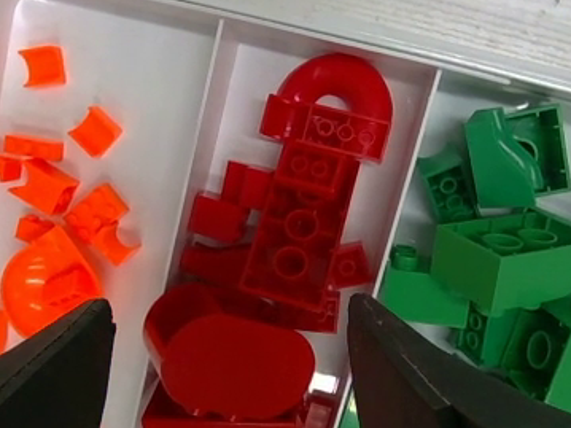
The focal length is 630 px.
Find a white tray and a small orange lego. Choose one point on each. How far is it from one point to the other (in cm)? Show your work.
White tray: at (182, 72), depth: about 26.5 cm
Small orange lego: at (16, 143), depth: about 27.3 cm
Offset in the image plane: about 7.9 cm
Depth offset = 27.3 - 26.5 = 0.8 cm
Straight-line distance = sqrt(offset in the image plane^2 + depth offset^2) = sqrt(7.9^2 + 0.8^2) = 7.9 cm
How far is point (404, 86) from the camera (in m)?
0.248
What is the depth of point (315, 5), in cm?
25.9
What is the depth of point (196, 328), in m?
0.224
